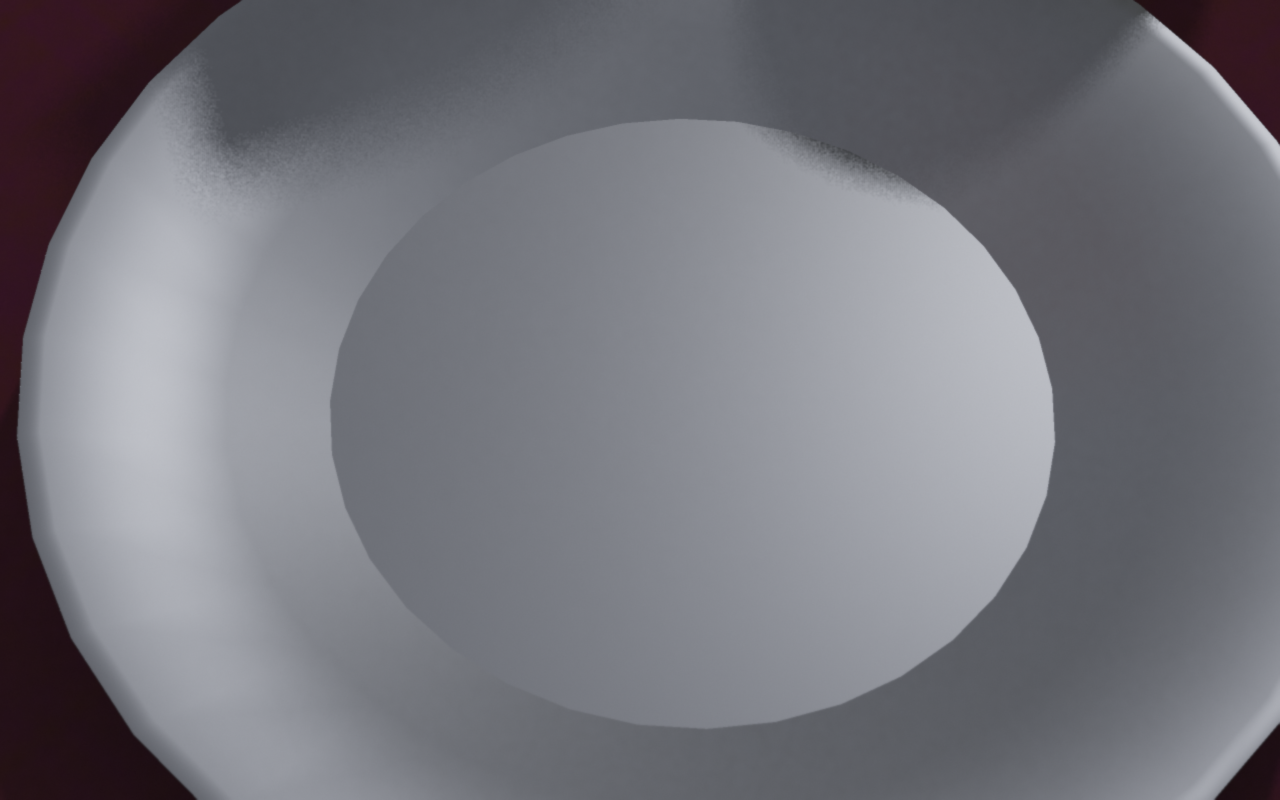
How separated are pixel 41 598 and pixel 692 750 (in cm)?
9.3

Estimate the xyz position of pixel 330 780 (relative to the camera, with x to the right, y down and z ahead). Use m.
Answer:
(-0.038, 0.047, 0.254)

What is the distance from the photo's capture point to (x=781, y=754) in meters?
0.267

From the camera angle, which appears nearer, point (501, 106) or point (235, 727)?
point (235, 727)

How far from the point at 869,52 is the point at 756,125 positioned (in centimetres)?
2.1

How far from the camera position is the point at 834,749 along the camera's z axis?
26.7 centimetres

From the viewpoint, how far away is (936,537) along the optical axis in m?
0.287

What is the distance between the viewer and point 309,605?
276 millimetres

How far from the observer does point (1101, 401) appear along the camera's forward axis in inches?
11.67

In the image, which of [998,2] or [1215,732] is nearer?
[1215,732]

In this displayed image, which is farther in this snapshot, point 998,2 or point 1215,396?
point 998,2

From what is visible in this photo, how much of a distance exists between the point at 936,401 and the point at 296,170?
10.2 cm

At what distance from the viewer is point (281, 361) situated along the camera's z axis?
29.9cm

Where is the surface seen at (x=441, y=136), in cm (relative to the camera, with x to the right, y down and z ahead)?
(-3.1, -4.1, 32.2)

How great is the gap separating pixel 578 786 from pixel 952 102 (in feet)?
0.416

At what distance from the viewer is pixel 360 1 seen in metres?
0.323

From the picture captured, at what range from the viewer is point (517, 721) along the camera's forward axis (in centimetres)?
26.9

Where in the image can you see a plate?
(671, 404)
